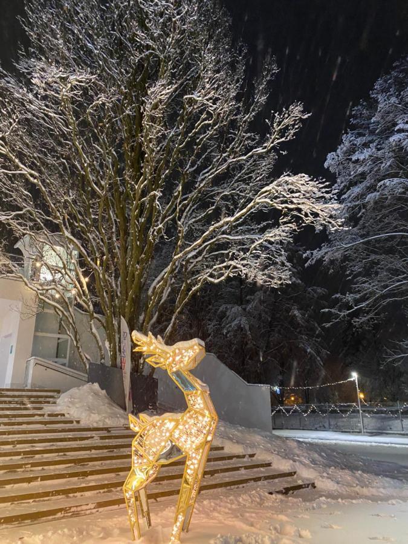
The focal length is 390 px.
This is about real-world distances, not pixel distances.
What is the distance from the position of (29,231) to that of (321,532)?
10.4 metres

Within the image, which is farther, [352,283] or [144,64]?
[352,283]

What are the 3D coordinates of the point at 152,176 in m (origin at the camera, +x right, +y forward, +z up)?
(-1.54, 11.48, 2.82)

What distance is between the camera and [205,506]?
520 centimetres

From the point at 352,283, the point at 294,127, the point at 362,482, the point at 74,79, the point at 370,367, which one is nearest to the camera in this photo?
the point at 362,482

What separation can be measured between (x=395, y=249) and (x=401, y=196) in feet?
6.60

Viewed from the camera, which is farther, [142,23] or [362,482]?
[142,23]

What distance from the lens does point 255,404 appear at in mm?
13289

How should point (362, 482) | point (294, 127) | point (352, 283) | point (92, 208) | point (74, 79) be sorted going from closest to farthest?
point (362, 482)
point (74, 79)
point (294, 127)
point (92, 208)
point (352, 283)

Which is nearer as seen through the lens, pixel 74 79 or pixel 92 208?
pixel 74 79

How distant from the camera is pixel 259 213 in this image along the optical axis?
1855cm

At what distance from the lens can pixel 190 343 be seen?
3.85 meters

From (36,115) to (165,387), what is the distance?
962 centimetres

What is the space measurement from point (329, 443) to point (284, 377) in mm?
12684

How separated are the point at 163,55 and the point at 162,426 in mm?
9811

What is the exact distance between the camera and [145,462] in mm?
3717

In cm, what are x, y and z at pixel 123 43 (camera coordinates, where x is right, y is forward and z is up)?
(-226, 1082, 636)

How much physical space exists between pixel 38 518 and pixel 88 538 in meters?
1.01

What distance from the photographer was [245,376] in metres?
23.2

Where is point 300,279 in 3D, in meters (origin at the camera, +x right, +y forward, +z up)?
(6.02, 24.33, -0.47)

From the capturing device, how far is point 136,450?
12.4ft

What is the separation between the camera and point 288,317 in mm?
23703

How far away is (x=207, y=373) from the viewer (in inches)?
526
